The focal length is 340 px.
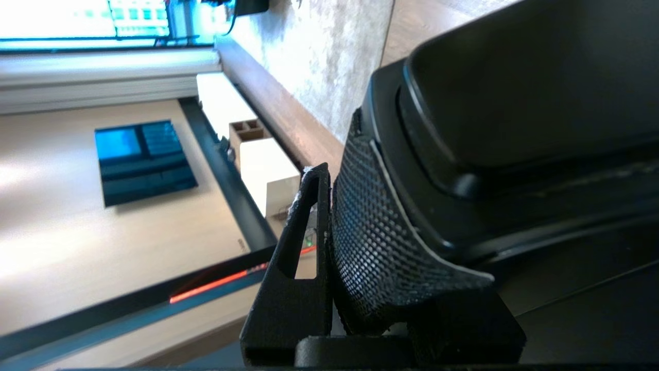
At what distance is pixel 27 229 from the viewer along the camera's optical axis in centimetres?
234.9

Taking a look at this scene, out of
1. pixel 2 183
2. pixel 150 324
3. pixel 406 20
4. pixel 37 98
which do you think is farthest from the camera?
pixel 37 98

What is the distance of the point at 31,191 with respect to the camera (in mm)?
2598

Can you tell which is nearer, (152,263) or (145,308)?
(145,308)

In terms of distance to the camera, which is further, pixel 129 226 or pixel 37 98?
pixel 37 98

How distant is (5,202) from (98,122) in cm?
121.2

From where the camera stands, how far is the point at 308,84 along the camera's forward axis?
2.462 m

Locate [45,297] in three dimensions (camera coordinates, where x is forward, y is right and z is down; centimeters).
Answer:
(201.3, -173.8, 68.1)

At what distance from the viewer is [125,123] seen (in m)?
3.484

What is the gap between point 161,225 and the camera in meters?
2.589

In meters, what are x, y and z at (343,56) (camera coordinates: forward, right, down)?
(2.016, 0.091, -0.793)

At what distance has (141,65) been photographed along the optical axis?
366.4cm

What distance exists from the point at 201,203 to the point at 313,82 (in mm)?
1414

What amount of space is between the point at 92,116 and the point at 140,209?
5.192ft

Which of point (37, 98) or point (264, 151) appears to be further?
point (37, 98)

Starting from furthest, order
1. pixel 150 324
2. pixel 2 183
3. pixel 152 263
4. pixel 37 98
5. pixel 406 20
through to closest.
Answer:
pixel 37 98, pixel 2 183, pixel 152 263, pixel 150 324, pixel 406 20

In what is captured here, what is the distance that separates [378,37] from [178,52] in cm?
307.4

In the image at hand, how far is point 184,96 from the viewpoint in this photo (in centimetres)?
406.6

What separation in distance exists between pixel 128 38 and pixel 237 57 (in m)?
1.544

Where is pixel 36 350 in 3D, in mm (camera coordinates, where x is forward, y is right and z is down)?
(1790, -1590, 892)

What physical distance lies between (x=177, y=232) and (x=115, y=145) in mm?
1281

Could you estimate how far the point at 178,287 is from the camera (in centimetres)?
218.5

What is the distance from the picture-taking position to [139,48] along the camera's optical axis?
12.443 feet
